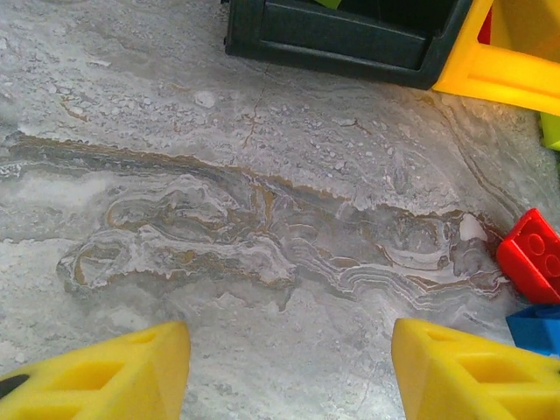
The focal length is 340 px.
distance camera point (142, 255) Point (142, 255) sits 15.5 centimetres from the camera.
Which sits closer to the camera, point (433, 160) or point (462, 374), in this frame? Comparing point (433, 160) with point (462, 374), the nearer to the camera is point (462, 374).
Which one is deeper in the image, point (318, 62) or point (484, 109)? From the camera's viewpoint, the farther of point (484, 109) and point (318, 62) is point (484, 109).
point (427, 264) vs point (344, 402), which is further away Given point (427, 264) and point (344, 402), the farther one from the lens is point (427, 264).
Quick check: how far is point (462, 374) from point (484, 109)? Point (484, 109) lies at a distance from point (462, 374) of about 24.3 centimetres.
